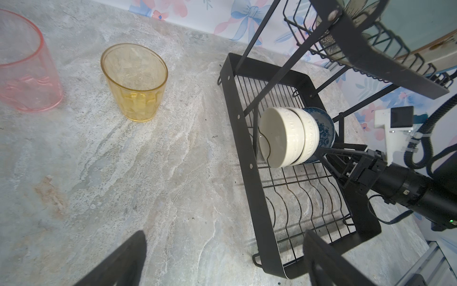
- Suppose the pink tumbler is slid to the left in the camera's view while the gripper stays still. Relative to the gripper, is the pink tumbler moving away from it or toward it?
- Away from it
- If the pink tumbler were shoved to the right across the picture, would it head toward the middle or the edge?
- The middle
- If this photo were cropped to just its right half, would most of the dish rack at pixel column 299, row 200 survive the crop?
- Yes
